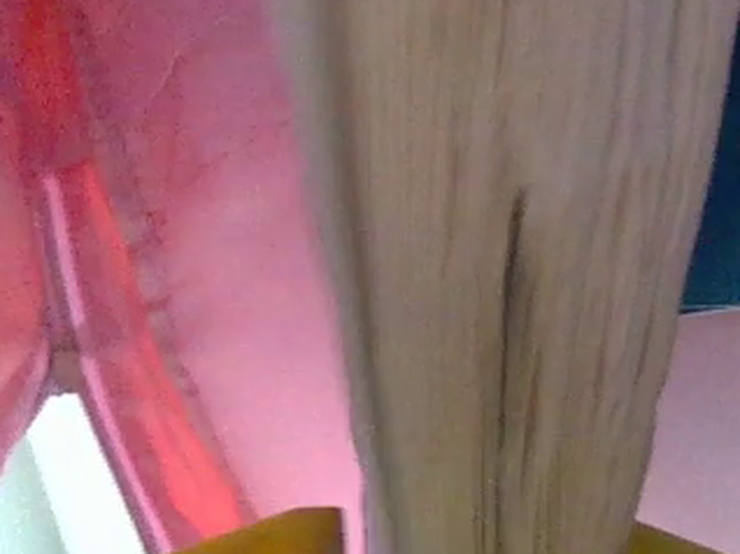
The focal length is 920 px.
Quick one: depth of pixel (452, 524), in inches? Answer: From where the picture was taken, pixel (452, 524) is about 2.8 inches away.
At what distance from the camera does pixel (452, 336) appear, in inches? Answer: Pixel (452, 336) appears at a camera distance of 2.6 inches.
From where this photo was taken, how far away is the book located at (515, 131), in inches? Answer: Looking through the camera, the book located at (515, 131) is about 2.5 inches away.
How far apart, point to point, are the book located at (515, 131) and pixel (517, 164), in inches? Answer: The actual distance between the book located at (515, 131) and pixel (517, 164) is close to 0.1 inches.
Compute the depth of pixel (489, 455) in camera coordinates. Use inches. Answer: In this image, the depth of pixel (489, 455) is roughly 2.7 inches.
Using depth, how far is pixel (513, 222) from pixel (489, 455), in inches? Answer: The actual distance between pixel (513, 222) and pixel (489, 455) is close to 0.7 inches.
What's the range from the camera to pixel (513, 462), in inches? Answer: Relative to the camera, pixel (513, 462) sits at a depth of 2.7 inches.
